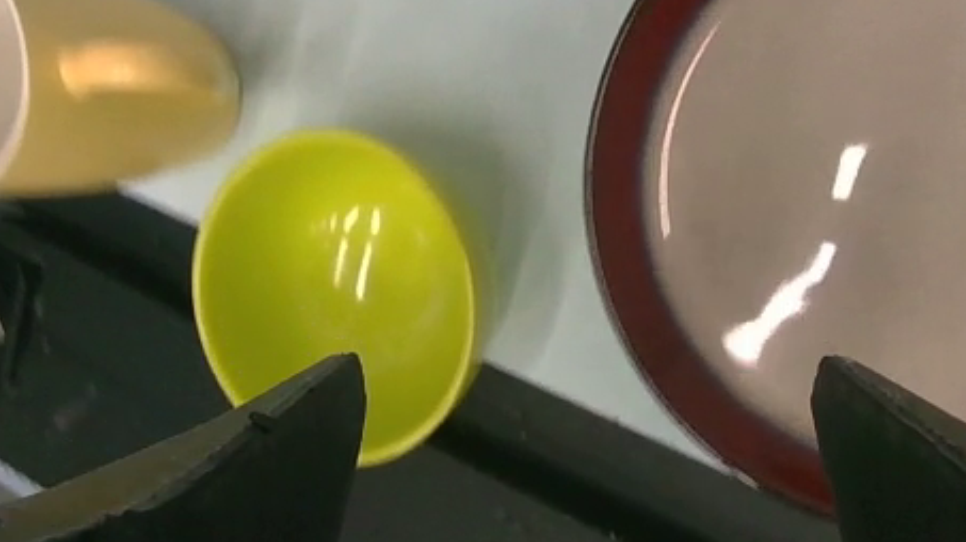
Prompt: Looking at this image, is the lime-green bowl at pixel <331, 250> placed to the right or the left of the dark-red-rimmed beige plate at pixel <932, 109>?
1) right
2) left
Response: 2)

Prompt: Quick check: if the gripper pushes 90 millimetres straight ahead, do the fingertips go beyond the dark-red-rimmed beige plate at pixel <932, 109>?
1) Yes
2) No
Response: 2)

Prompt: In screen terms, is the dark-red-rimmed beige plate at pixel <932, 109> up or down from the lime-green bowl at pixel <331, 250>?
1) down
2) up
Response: 2)

